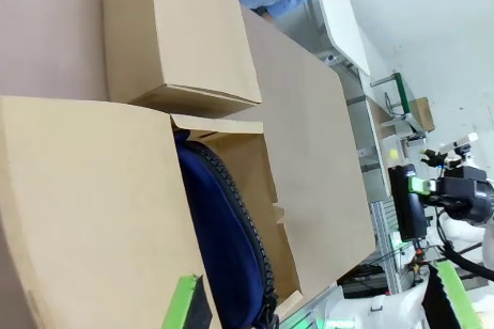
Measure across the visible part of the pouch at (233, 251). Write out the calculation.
Physical span ≈ 19.5 cm
Edge pixels: (204, 145), (254, 327)
Span in the image = √((254 − 204)² + (327 − 145)²) = 189 px
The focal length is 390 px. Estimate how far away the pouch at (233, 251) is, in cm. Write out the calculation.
Depth = focal length × physical span ÷ span in the image = 390 × 19.5 ÷ 189 = 40.2 cm
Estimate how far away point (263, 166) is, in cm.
51.7
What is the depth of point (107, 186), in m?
0.242
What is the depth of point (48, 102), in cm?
20.2
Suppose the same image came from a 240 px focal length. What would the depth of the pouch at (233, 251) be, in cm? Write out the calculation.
Depth = focal length × physical span ÷ span in the image = 240 × 19.5 ÷ 189 = 24.8 cm
